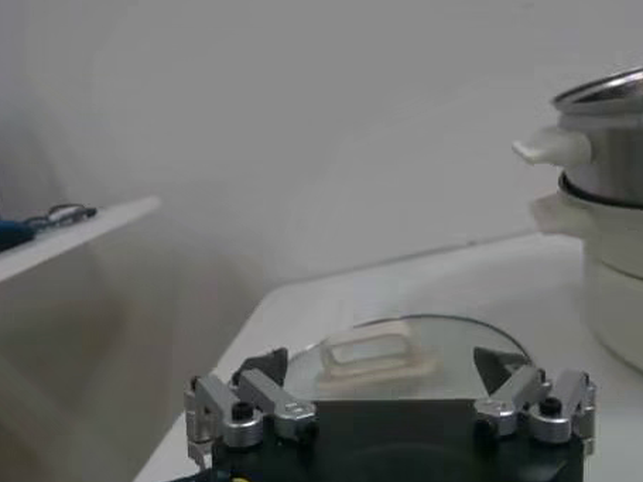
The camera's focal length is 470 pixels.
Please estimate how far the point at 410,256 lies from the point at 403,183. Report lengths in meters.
0.122 m
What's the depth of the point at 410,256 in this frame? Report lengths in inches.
29.8 in
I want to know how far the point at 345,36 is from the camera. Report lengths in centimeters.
67.6 cm
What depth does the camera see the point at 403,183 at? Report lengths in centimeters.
72.4 cm
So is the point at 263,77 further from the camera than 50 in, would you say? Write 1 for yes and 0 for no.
0
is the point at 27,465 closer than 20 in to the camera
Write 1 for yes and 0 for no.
0
